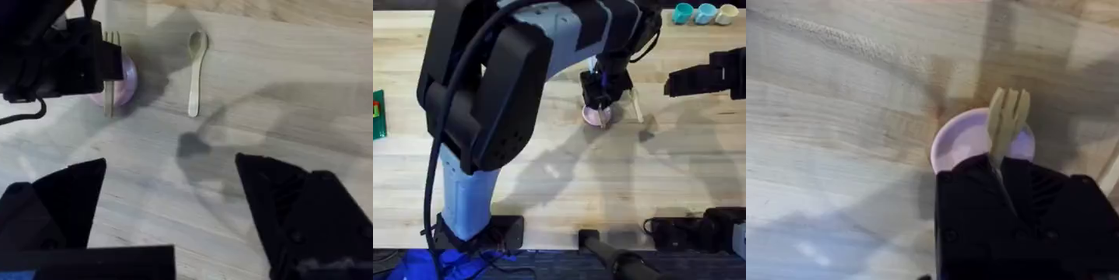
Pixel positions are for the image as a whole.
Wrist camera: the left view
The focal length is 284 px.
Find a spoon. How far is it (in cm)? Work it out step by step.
Pixel: (197, 68)
Edge pixels: (197, 116), (199, 31)
Size in the image = sqrt((199 - 197)^2 + (116 - 31)^2) = 85 px
Physical size ≈ 10.9 cm
Depth = focal length * physical size / size in the image = 284 * 10.9 / 85 = 36.4 cm
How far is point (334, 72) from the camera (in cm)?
33.0
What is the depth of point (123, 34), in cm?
39.0
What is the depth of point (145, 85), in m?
0.390
